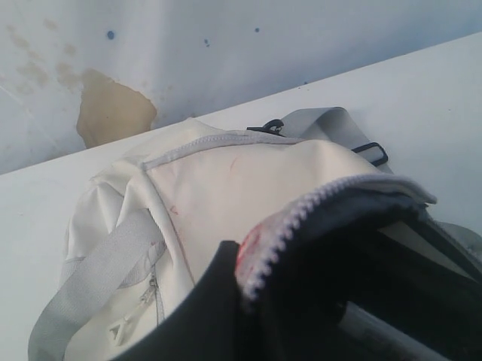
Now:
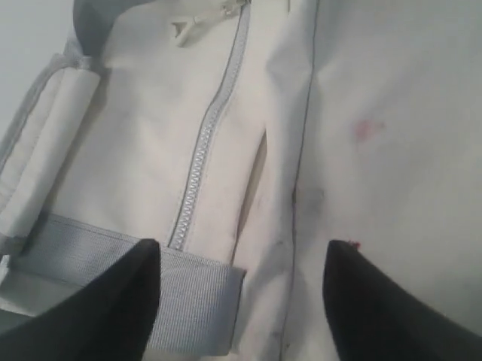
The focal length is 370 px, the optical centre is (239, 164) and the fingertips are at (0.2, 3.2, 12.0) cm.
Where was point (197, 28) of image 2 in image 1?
[129, 324]
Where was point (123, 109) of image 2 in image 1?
out of view
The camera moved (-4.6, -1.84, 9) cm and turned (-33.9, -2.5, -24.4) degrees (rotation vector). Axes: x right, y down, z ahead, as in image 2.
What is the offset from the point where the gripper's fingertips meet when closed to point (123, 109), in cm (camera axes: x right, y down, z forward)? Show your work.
In image 1: out of view, so can't triangulate
Depth ≈ 23.9 cm
Right of the camera = (x - centre x) * depth / focal length = (123 - 239) * 23.9 / 370 = -7.5 cm
Down from the camera = (y - centre y) * depth / focal length = (109 - 164) * 23.9 / 370 = -3.6 cm
Offset = (right, down, depth) - fingertips = (-7.5, -3.6, 23.9) - (0.2, 3.2, 12.0) = (-7.7, -6.8, 11.9) cm
Between the fingers? no
